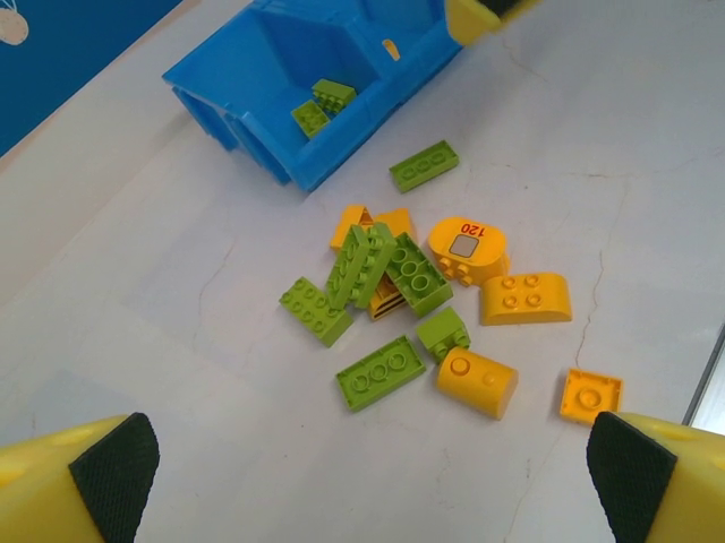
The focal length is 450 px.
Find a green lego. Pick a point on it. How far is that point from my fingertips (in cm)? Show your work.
Where the fingertips would meet: pixel (370, 436), depth ≈ 9.4 cm
Green lego: pixel (438, 158), depth ≈ 44.1 cm
Ahead = object depth − fingertip depth = 44.1 − 9.4 = 34.7 cm
Right of the fingertips ≈ 7.4 cm
Down from the fingertips ≈ -14.6 cm
Distance = √(ahead² + right² + down²) = √(34.7² + 7.4² + (-14.6)²) = 38.4 cm
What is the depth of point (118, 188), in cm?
64.4
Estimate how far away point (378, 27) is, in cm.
63.3
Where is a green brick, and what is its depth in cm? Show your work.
Location: (393, 364)
Edges: (343, 395), (415, 352)
Apparent span = √((415 − 343)² + (395 − 352)²) = 84 px
Real span ≈ 6.4 cm
Distance from the camera = focal length × real span / apparent span = 450 × 6.4 / 84 = 34.3 cm
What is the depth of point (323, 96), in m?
0.535
